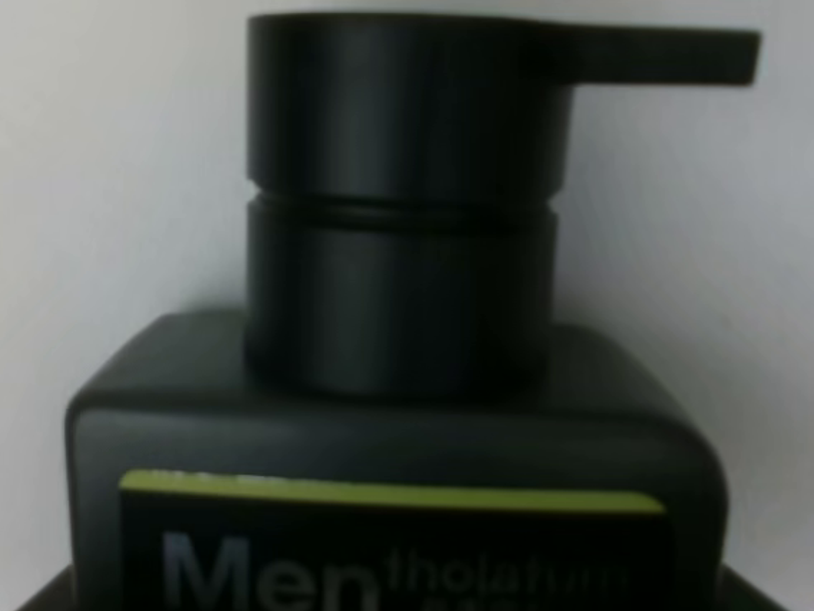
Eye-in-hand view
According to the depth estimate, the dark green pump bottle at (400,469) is 6 cm from the camera.
